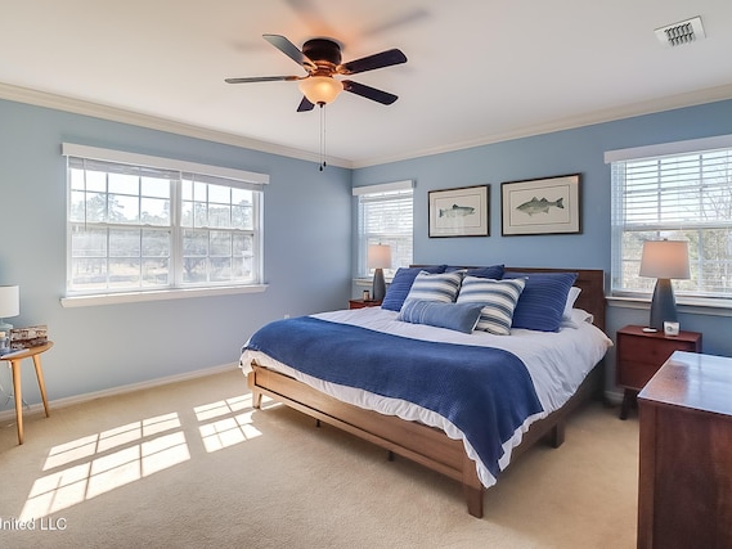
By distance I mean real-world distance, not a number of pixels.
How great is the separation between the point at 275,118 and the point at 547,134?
2.53 meters

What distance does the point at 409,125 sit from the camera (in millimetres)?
3886

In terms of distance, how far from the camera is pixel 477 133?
411 centimetres

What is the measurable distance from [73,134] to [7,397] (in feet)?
6.95

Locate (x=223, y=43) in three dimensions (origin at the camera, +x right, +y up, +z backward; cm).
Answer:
(-83, 134, -237)

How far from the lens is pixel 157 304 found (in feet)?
12.6

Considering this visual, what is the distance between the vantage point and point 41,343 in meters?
3.00

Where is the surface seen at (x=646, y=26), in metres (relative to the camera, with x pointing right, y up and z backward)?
(1.50, 1.33, -2.19)

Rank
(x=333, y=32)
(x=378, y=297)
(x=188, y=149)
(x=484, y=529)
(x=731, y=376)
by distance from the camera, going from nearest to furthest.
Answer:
(x=731, y=376), (x=484, y=529), (x=333, y=32), (x=188, y=149), (x=378, y=297)

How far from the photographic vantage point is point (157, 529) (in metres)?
1.86

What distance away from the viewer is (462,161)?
14.7 ft

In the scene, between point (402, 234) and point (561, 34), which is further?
point (402, 234)

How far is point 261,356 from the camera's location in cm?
311

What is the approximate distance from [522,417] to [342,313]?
6.63 feet

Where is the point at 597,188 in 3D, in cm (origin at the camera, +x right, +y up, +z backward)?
(202, 75, -358)

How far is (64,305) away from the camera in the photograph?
10.8 ft

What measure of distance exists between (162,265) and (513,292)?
126 inches

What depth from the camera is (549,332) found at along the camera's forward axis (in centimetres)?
300

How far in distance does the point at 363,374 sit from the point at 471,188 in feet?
9.08

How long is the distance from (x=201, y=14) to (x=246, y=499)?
2486 millimetres

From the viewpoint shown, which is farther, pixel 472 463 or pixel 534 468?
pixel 534 468

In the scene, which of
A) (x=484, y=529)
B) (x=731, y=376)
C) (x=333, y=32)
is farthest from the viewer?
(x=333, y=32)

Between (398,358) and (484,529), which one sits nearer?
(484,529)
